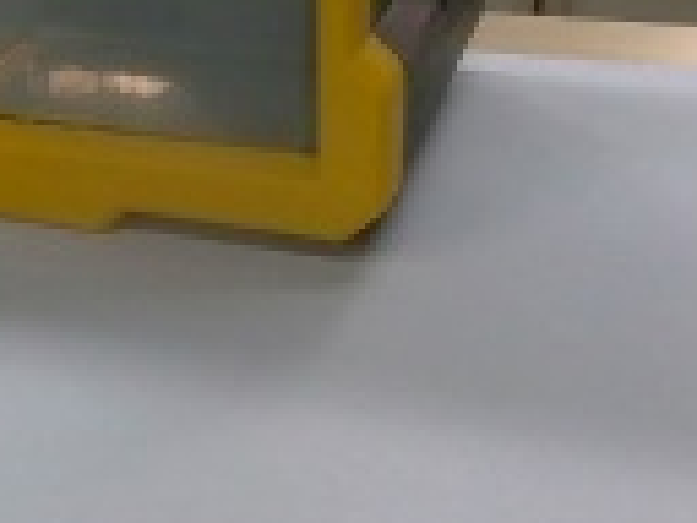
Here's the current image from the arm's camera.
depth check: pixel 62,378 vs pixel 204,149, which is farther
Pixel 204,149.
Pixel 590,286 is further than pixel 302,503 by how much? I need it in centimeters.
6.9 centimetres.
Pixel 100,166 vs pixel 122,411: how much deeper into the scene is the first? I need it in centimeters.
5.5 centimetres.
